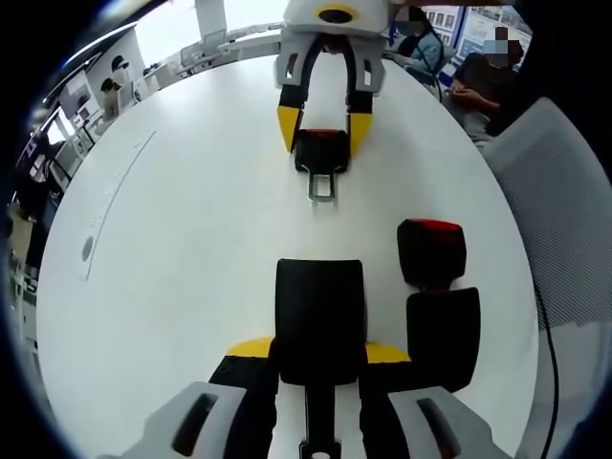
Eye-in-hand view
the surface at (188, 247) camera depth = 157 millimetres
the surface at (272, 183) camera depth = 183 millimetres
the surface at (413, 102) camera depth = 266 millimetres
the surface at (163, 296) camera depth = 138 millimetres
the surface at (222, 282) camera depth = 145 millimetres
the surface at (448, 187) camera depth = 185 millimetres
